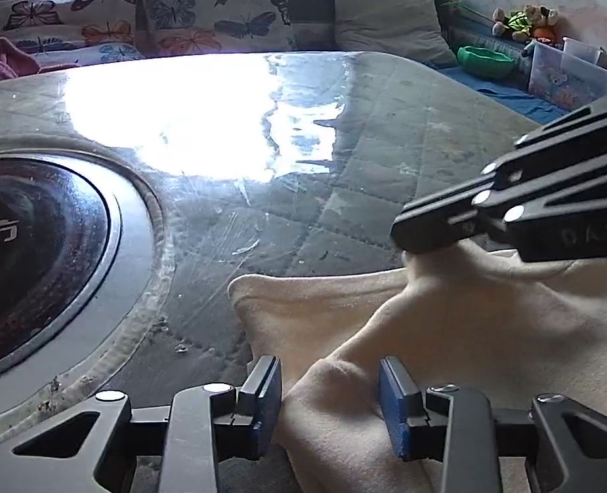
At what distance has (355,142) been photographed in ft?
1.310

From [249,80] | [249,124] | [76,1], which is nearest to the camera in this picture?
[249,124]

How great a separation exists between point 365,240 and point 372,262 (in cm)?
2.1

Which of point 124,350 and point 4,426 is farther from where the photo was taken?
point 124,350

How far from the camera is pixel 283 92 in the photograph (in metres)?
0.488

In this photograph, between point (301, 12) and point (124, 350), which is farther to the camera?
point (301, 12)

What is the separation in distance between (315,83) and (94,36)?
1.364m

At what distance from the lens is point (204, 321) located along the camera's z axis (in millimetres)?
210

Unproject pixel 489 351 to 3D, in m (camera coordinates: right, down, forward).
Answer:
(0.075, 0.043, 0.183)

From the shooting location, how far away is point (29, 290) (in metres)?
0.214

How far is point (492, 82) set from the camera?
194.8cm

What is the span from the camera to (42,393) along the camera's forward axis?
0.166 metres

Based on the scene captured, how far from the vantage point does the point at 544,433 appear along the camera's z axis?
0.258 feet

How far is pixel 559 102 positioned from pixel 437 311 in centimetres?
203.2

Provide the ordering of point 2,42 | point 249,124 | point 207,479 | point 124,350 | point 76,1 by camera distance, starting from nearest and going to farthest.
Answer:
point 207,479 → point 124,350 → point 249,124 → point 2,42 → point 76,1

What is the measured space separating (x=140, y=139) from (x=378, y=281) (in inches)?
9.17

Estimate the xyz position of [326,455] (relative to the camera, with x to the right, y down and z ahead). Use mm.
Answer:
(6, 62, 135)

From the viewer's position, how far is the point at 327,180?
0.333 meters

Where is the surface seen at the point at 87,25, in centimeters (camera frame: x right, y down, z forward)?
(-78.1, -78.7, 148.6)

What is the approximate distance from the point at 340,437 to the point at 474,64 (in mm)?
2172

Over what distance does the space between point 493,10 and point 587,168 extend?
262.4cm

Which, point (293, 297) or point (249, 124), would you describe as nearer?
point (293, 297)

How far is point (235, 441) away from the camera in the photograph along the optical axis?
97 millimetres
